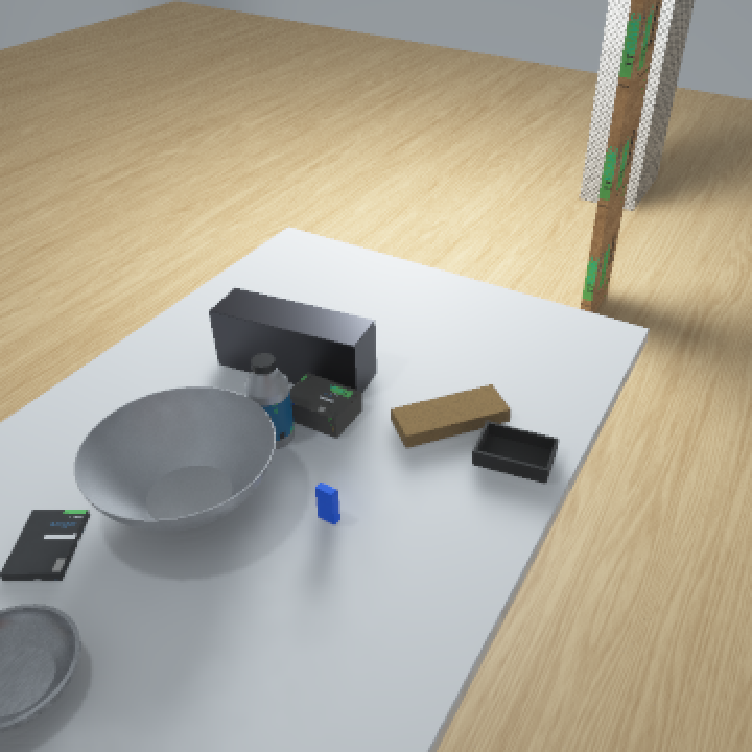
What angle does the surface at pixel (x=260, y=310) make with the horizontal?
approx. 1 degree
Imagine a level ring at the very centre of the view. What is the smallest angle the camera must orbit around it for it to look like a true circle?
approx. 52 degrees
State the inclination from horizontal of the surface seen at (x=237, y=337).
approx. 90 degrees
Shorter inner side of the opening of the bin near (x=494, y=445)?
approx. 5.8 cm
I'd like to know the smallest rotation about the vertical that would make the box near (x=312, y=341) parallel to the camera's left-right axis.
approx. 24 degrees
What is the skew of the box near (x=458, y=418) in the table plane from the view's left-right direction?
approx. 19 degrees
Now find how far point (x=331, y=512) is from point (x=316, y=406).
approx. 18.4 cm
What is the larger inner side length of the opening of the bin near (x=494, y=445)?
approx. 9.5 cm
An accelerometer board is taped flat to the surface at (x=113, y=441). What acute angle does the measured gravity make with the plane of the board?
approx. 31 degrees
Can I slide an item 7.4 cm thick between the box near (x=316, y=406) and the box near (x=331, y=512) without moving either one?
yes
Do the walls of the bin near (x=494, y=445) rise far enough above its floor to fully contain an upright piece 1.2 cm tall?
yes
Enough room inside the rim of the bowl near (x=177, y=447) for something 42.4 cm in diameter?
no
